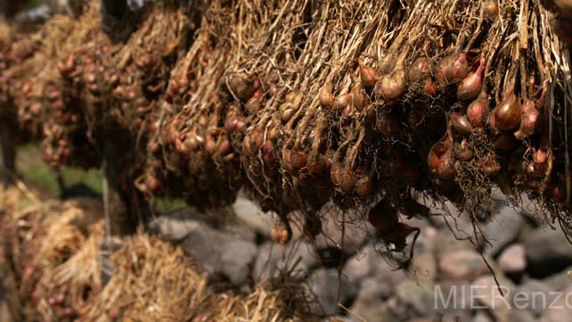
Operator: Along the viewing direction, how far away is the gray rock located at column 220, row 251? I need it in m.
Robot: 3.83
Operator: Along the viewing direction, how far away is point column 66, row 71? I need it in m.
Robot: 2.87
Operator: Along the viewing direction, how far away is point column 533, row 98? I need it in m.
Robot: 1.81
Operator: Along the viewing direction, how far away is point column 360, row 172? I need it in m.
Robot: 1.99
